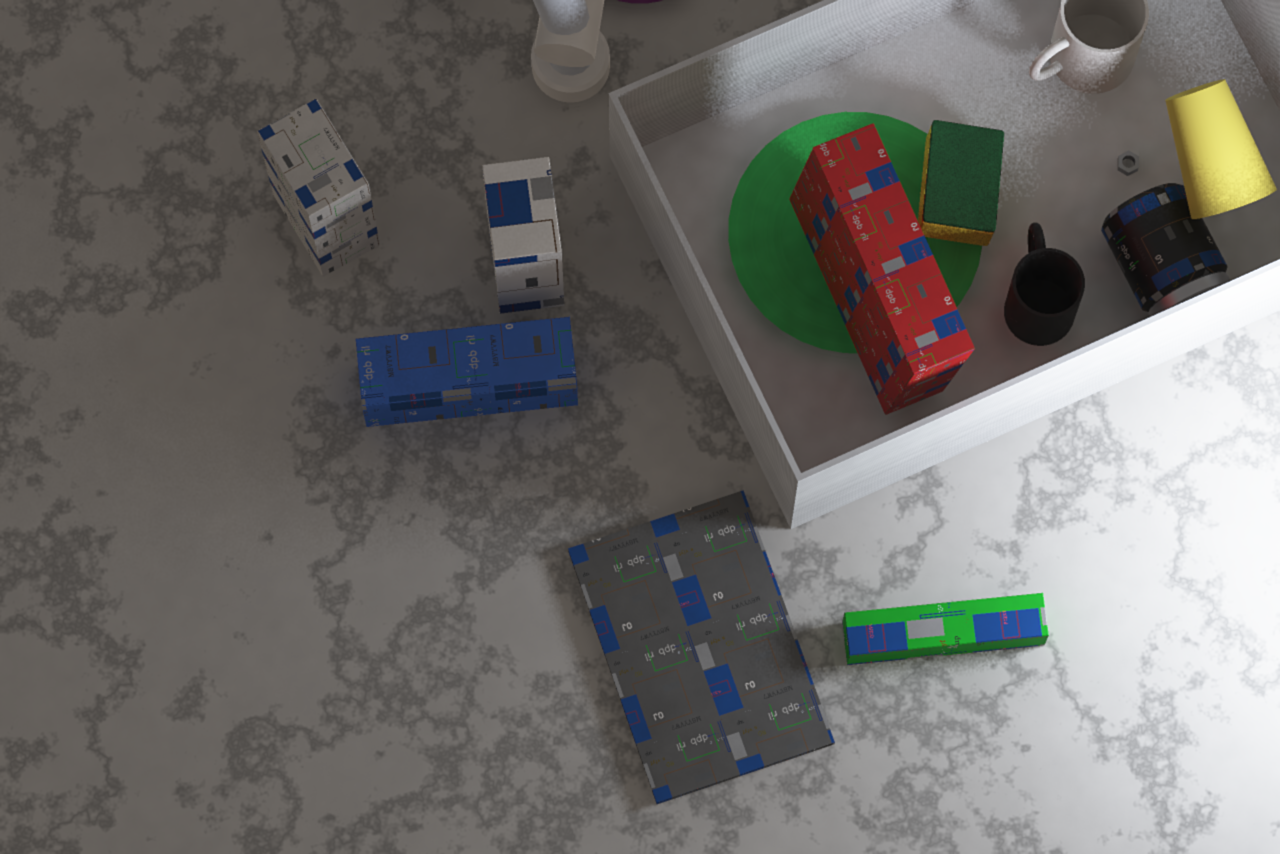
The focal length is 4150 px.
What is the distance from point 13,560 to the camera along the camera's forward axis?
381.2 cm

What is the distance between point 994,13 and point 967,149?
168 mm

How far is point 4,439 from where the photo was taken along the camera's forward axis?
3844 millimetres

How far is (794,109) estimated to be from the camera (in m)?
3.93

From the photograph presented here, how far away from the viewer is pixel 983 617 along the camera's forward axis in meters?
3.76

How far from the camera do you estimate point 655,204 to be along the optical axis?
3771mm

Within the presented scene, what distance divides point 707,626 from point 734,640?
2.8 centimetres

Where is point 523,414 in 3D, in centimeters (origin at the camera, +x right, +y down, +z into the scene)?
(-10.8, -1.2, 385.1)

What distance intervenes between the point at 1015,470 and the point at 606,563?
1.275 ft

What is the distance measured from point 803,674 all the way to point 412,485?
0.40m

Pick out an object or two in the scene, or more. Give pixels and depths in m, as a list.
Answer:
- cup [1216, 151]: 3.762 m
- book [700, 647]: 3.781 m

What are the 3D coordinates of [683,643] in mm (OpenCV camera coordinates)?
(40, 197, 3782)

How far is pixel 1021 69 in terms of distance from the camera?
394.1 centimetres

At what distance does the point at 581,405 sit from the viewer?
12.643 ft

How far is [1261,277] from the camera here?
3723mm
